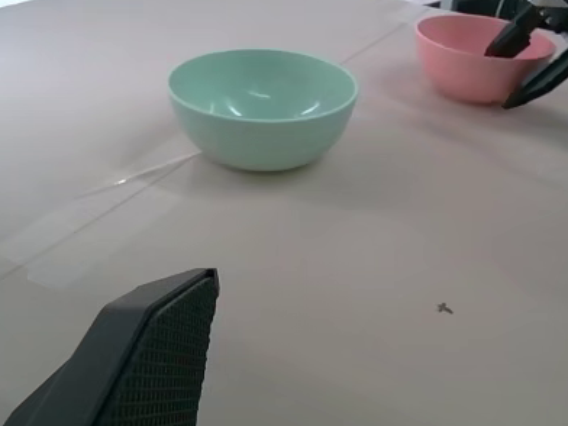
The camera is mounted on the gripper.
Is the surface at (109, 384) further back in the scene than the surface at (400, 32)? Write 1 for yes and 0 for no. -> 0
Which sits closer to the camera, the surface at (178, 309) or the surface at (383, 190), in this frame? -> The surface at (178, 309), I think.
What is the depth value of the surface at (155, 410)? -> Depth: 2.9 inches.
What's the camera depth reading for the surface at (447, 325)? -> Its depth is about 11.0 inches.
Give me the range from the camera to the surface at (81, 200). -> Maybe 15.0 inches.
How far does the surface at (447, 325) sit from the surface at (81, 200)? -> ~9.5 inches
